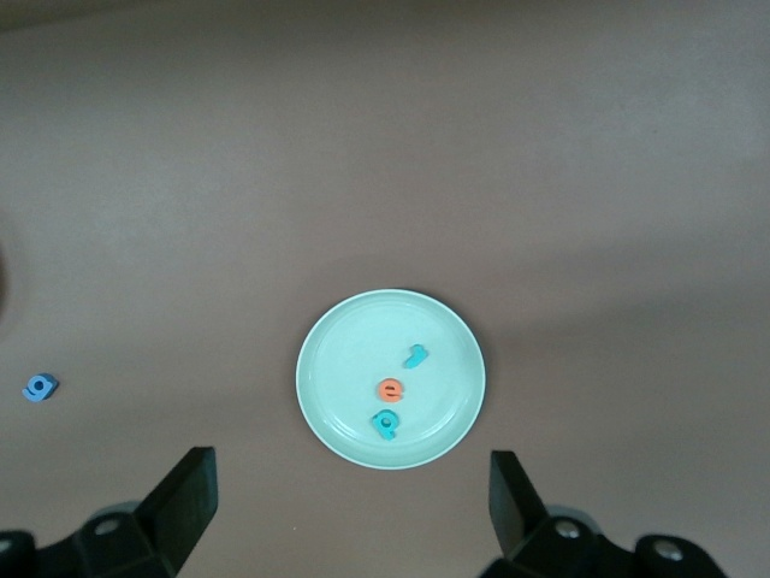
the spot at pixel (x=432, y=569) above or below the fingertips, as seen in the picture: Below.
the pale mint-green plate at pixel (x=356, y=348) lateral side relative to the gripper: Left.
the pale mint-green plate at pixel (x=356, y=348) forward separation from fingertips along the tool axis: 33.6 centimetres.
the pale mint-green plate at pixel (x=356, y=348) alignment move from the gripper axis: Left: 2.0 centimetres and down: 4.1 centimetres.
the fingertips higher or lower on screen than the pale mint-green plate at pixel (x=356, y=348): Lower.
